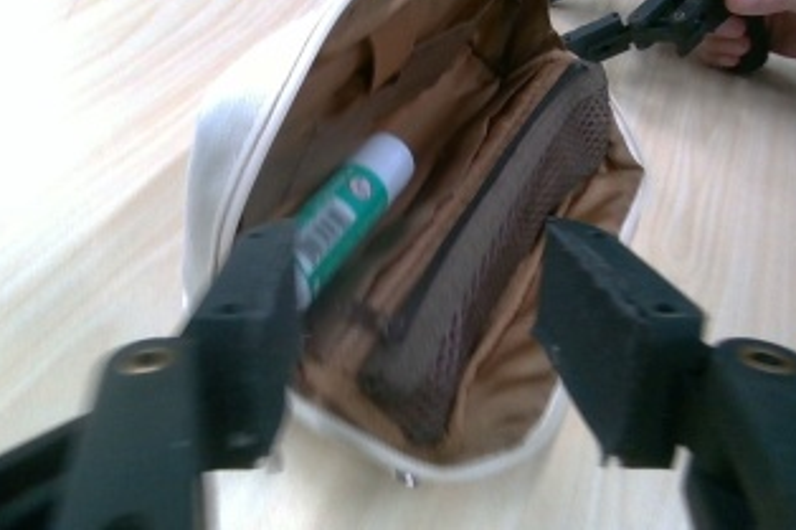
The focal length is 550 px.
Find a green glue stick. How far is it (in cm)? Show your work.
Position in the image: (343, 211)
Edges: (316, 194), (365, 234)
Apparent size = √((365 − 316)² + (234 − 194)²) = 63 px
True size ≈ 2.4 cm
Depth = focal length × true size / apparent size = 550 × 2.4 / 63 = 21.0 cm
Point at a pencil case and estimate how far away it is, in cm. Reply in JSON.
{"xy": [424, 62], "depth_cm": 24.5}
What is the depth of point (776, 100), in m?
0.347
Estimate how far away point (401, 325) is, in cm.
16.3
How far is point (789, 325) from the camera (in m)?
0.239
